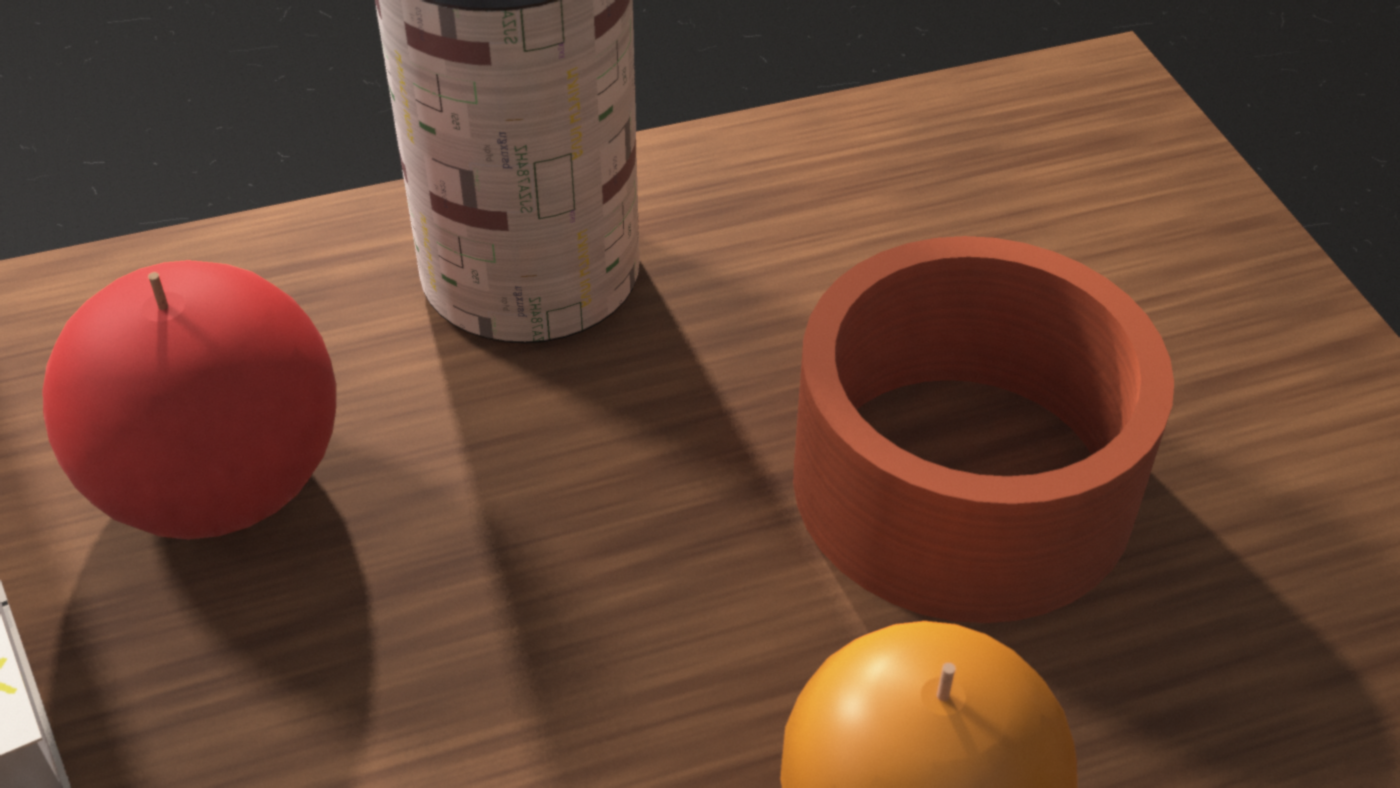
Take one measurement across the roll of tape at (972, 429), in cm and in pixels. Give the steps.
Physical size ≈ 8.7 cm
Endpoints: (798, 416), (1159, 443)
Size in pixels = sqrt((1159 - 798)^2 + (443 - 416)^2) = 362 px
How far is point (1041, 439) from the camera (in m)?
0.459
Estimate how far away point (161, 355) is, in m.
0.390
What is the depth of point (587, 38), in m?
0.411
